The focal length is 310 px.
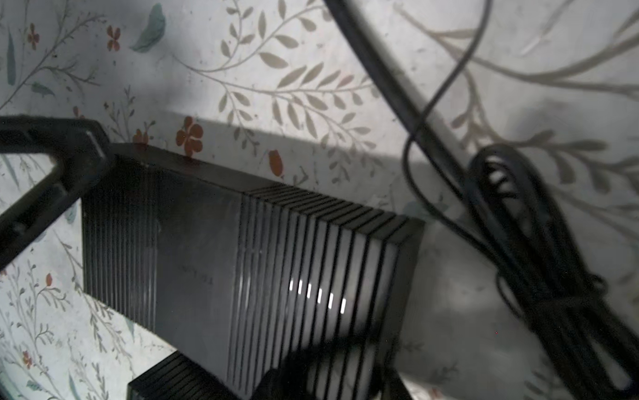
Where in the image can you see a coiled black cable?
(551, 274)

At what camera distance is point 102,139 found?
4.20 inches

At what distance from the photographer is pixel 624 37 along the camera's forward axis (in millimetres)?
69

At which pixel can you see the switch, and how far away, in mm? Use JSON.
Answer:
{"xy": [240, 250], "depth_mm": 97}

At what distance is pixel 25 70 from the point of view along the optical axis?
20.8 centimetres

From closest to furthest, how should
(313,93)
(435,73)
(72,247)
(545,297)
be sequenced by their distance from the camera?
(545,297)
(435,73)
(313,93)
(72,247)

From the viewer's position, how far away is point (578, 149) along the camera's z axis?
7.5 cm

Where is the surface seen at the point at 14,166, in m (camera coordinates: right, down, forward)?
(-0.220, -0.022, 0.234)

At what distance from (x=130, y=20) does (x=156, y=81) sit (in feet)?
0.102

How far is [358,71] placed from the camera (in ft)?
0.331

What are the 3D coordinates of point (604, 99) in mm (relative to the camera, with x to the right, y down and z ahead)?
(68, -22, 71)

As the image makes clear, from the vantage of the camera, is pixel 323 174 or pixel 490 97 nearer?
pixel 490 97

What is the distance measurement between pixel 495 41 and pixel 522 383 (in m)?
0.090

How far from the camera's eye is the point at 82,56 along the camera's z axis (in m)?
0.175

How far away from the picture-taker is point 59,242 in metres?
0.215

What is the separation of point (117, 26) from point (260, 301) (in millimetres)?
149

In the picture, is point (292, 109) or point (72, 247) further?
point (72, 247)

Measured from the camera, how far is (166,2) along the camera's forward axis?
0.140 meters

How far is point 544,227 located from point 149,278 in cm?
12.8
